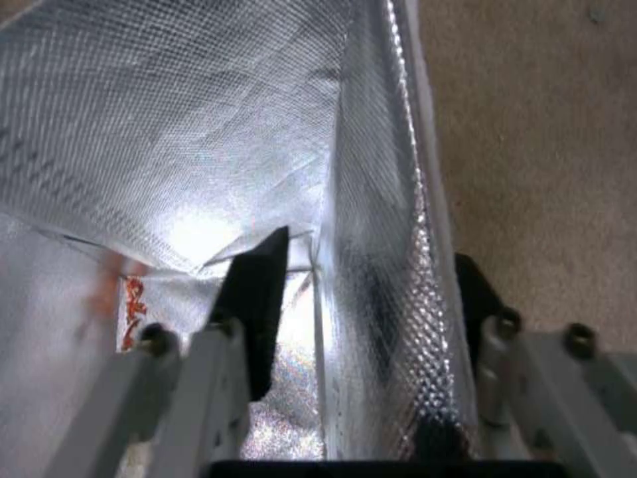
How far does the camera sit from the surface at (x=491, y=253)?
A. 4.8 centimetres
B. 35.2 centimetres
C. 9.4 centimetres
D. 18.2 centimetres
B

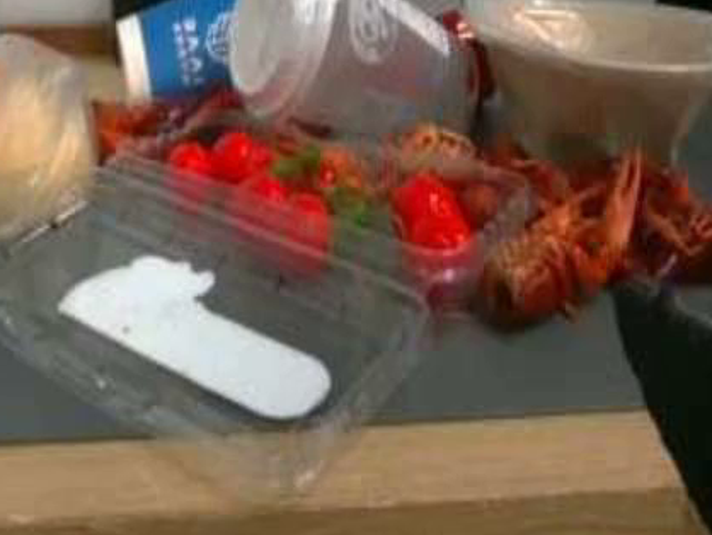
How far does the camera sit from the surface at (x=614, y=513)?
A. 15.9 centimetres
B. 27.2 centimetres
B

